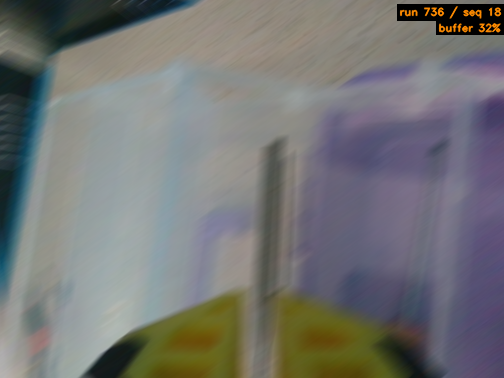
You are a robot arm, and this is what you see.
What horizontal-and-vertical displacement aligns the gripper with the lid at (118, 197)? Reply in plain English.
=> To aim the arm at the lid at (118, 197), jog it 6.9 centimetres to the left and 0.2 centimetres up.
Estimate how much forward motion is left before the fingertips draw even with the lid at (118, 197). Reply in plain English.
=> The forward distance from the fingertips along the approach axis to the lid at (118, 197) is 6.8 centimetres.
